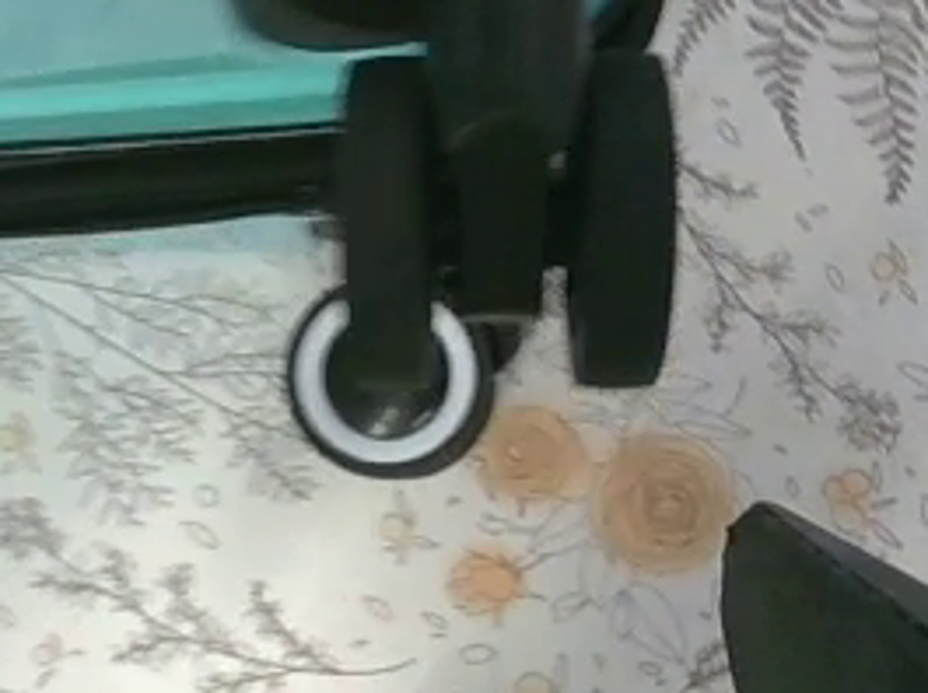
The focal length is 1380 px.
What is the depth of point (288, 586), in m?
0.398
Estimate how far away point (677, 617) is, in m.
0.388
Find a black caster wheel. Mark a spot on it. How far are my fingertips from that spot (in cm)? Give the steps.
Where the fingertips would meet: at (324, 537), depth ≈ 14.9 cm
Black caster wheel: at (369, 428), depth ≈ 35.3 cm
Forward = object depth − fingertip depth = 35.3 − 14.9 = 20.4 cm
Right of the fingertips ≈ 1.0 cm
Down from the fingertips ≈ -0.2 cm
Total distance = √(forward² + right² + down²) = √(20.4² + 1.0² + (-0.2)²) = 20.4 cm
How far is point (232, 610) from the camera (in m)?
0.399
